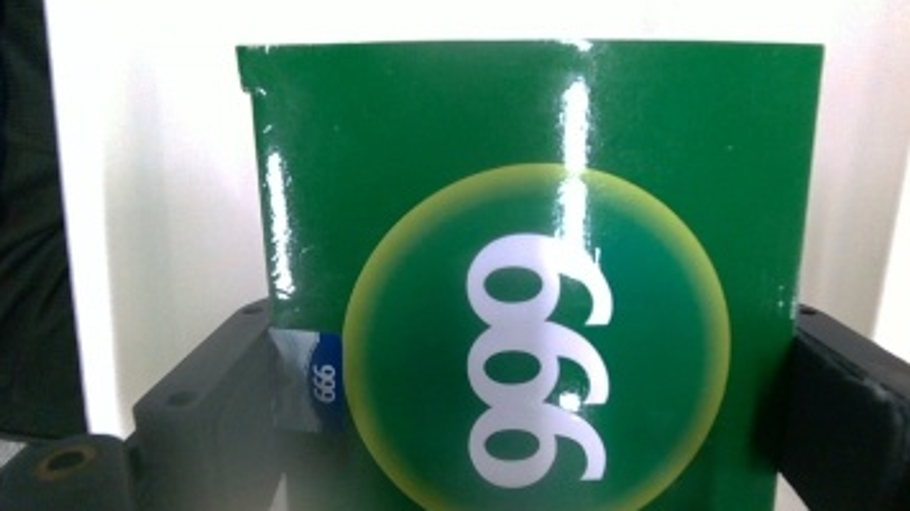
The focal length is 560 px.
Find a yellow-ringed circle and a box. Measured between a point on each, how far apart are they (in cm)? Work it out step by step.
Yellow-ringed circle: pixel (532, 315), depth ≈ 7.6 cm
Box: pixel (532, 491), depth ≈ 8.2 cm
Difference in the image plane ≈ 2.6 cm
Depth difference = 8.2 - 7.6 = 0.6 cm
Straight-line distance = √(difference in the image plane² + depth difference²) = √(2.6² + 0.6²) = 2.7 cm
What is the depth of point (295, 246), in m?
0.076
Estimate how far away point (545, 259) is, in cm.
7.5
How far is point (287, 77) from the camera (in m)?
0.072
